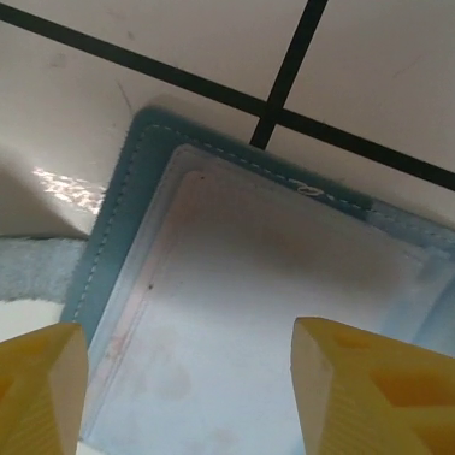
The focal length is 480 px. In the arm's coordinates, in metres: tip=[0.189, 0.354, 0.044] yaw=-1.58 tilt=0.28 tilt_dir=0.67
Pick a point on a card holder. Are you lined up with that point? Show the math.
Card holder: at (275, 275)
Spot straight below the gripper: (207, 281)
Offset right in the image: about 0.016 m
Offset up in the image: about 0.003 m
Image right, in the arm's axes = (cos(yaw), sin(yaw)) = (cos(-1.58), sin(-1.58)) = (-0.009, -1.000)
Image up, in the arm's axes = (-sin(yaw), cos(yaw)) = (1.000, -0.009)
Move = offset right * image right + offset up * image up = 0.016 * (-0.009, -1.000) + 0.003 * (1.000, -0.009) = (0.003, -0.016) m
Goal = tip + move = (0.189, 0.354) + (0.003, -0.016) = (0.192, 0.338) m
Length of the move = sqrt(0.003^2 + (-0.016)^2) = 0.016 m
Lined up (within 0.02 m)? 0.016 < 0.02, so yes
